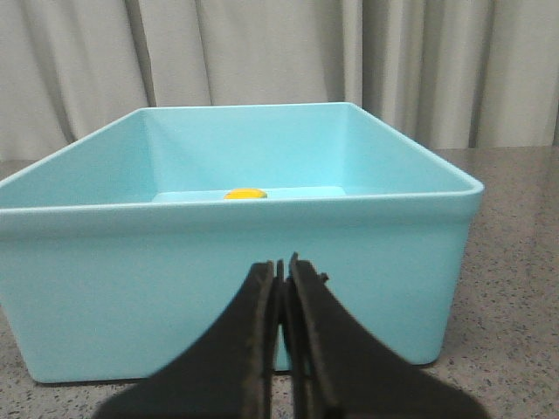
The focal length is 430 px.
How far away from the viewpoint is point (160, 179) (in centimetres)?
49.9

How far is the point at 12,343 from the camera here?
25.9cm

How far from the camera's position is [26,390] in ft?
0.730

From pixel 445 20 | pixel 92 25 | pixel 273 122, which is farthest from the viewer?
pixel 445 20

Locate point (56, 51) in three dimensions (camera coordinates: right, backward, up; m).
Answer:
(-0.324, -0.626, 0.200)

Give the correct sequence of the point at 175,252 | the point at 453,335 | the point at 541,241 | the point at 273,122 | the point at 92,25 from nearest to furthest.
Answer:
the point at 175,252, the point at 453,335, the point at 541,241, the point at 273,122, the point at 92,25

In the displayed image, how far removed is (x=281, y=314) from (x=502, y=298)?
0.768 feet

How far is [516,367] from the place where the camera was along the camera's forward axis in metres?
0.230

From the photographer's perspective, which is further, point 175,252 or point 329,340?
point 175,252

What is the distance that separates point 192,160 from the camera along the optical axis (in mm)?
495

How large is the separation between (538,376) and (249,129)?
355mm

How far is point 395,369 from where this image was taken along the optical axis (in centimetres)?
6.6

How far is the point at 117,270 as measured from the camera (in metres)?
0.198

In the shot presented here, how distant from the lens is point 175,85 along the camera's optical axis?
0.642 metres

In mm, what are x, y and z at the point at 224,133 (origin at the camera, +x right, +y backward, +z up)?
(-63, -488, 64)

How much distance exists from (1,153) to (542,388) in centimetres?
76.0

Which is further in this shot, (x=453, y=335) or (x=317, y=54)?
(x=317, y=54)

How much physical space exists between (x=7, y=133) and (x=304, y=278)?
2.359 ft

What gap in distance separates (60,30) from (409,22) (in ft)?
1.659

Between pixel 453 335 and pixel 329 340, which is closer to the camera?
pixel 329 340

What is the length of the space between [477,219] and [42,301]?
37.4 centimetres

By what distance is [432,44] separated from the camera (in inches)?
26.34

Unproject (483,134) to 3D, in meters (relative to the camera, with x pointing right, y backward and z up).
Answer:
(0.336, -0.713, 0.091)
